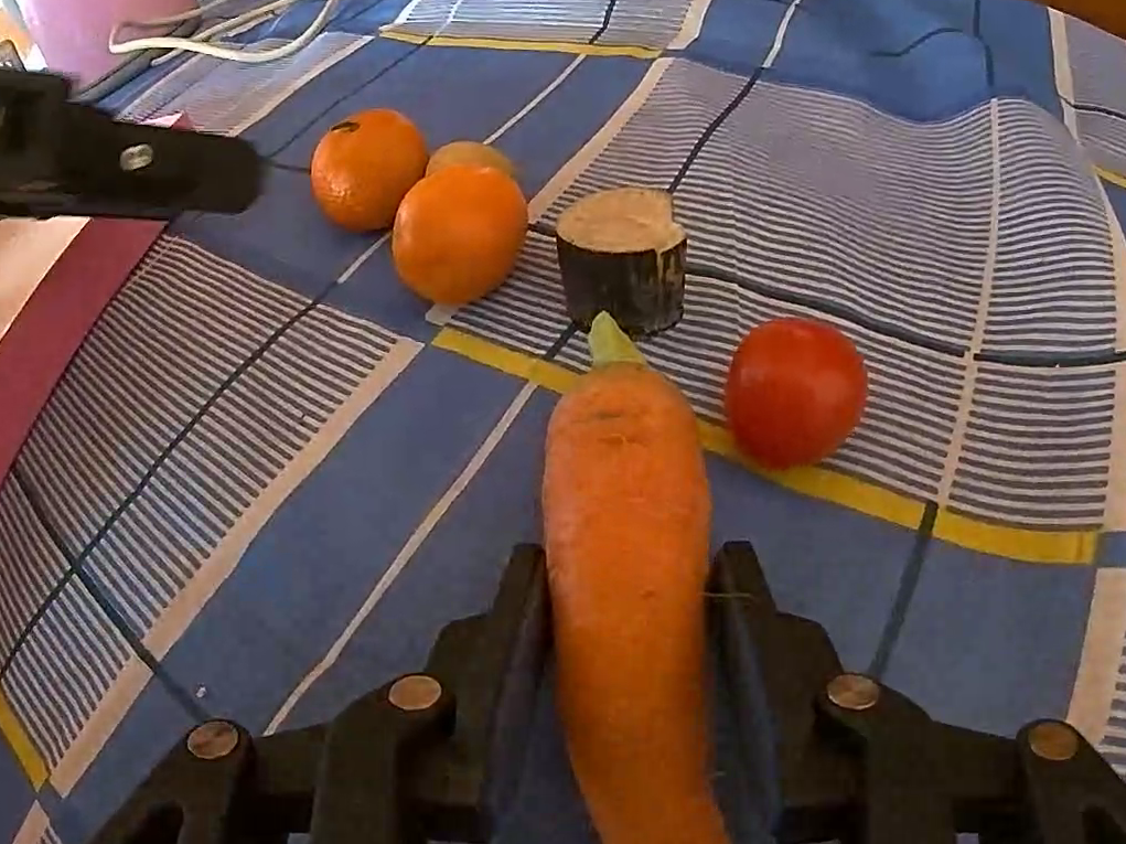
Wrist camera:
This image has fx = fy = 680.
Operator: Say how far the red tomato at (795, 386) is from the carrot at (623, 487). (Unit: meters)
Robot: Around 0.040 m, point to point.
Operator: is the red tomato thinner than 0.04 m across
(yes/no)
Robot: Yes.
